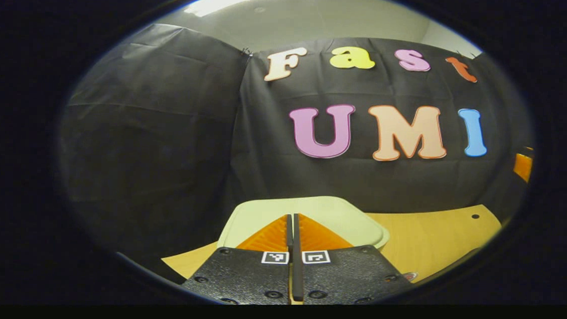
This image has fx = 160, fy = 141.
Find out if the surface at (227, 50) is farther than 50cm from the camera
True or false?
True.
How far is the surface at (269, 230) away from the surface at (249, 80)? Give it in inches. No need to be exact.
About 40in.
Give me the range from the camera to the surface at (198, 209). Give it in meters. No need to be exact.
0.70m from the camera.
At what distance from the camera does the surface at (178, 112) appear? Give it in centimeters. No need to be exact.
57cm or so.
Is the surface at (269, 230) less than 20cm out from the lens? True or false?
True.
